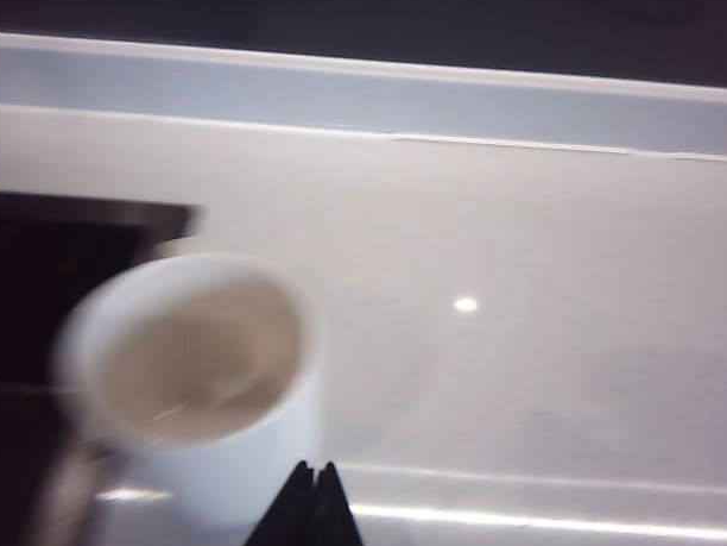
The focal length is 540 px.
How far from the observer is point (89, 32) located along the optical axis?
39.9 centimetres

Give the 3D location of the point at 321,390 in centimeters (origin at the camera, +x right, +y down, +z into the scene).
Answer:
(-2.2, 6.1, 28.2)

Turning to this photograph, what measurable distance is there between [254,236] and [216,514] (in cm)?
18.1

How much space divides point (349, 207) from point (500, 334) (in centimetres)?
13.8

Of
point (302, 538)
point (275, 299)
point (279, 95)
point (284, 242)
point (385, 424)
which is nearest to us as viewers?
point (302, 538)

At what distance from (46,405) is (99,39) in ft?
0.91

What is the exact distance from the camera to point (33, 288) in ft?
1.03

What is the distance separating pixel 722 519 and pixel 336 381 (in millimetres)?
193

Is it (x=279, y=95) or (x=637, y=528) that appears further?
(x=279, y=95)

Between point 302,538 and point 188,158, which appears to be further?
point 188,158

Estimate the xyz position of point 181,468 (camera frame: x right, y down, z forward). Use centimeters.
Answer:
(-5.9, 6.3, 17.7)

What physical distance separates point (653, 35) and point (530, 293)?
0.740 ft

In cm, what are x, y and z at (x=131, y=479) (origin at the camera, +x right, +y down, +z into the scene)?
(-10.5, 9.4, 24.7)

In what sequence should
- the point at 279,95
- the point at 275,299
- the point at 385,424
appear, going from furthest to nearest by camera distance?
the point at 279,95
the point at 385,424
the point at 275,299

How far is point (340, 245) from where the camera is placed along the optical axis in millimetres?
353

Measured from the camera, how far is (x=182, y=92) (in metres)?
0.41

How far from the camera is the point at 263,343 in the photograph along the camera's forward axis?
0.824ft

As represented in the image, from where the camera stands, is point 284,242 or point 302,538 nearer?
point 302,538

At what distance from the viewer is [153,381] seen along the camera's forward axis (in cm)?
23.0

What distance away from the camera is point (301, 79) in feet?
1.33

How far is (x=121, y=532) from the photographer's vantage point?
233 millimetres

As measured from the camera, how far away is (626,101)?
41.5 centimetres

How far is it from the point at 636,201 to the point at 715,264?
71 mm
